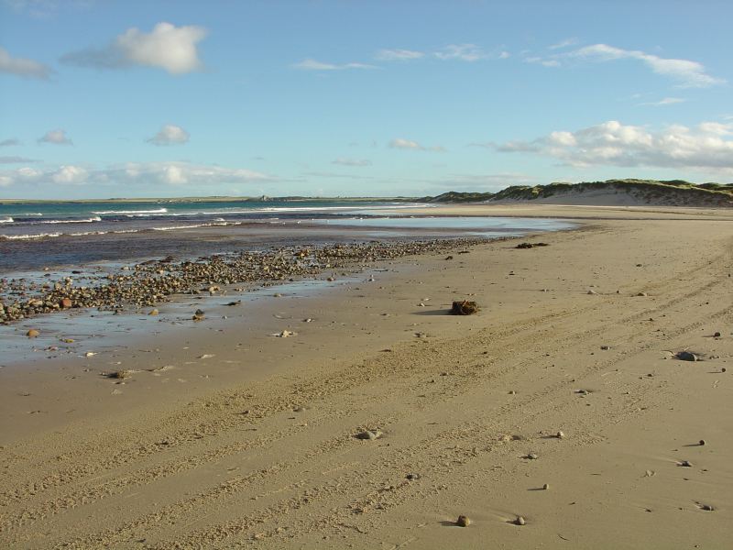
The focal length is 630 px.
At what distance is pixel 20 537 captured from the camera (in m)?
3.74

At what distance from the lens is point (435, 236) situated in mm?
32281

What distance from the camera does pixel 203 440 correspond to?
5.21 meters

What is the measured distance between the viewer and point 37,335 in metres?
9.58

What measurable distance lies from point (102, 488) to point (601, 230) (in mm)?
30122

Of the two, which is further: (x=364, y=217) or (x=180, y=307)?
(x=364, y=217)

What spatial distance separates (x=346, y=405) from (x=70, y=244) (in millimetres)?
28121

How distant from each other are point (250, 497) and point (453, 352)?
14.4ft

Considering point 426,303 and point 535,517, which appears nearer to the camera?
point 535,517

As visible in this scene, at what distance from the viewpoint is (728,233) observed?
26.9 metres

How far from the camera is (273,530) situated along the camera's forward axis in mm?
3791

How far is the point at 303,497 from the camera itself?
4.19 meters

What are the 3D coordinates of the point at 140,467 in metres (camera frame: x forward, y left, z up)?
(4.70, 1.67, -1.42)

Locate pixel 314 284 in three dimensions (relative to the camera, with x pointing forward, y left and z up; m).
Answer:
(14.79, 1.21, -0.22)

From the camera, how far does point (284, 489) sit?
429cm

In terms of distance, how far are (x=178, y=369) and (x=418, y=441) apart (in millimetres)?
3590

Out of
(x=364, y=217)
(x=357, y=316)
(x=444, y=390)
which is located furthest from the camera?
(x=364, y=217)

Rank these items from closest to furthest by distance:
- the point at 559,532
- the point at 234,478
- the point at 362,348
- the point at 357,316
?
the point at 559,532 → the point at 234,478 → the point at 362,348 → the point at 357,316

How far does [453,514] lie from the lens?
397 centimetres

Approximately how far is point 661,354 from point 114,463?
6.13 m

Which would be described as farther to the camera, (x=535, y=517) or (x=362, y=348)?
(x=362, y=348)

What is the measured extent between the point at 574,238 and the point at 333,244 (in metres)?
10.3

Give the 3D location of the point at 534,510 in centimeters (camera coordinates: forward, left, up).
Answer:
(402, -107, -149)
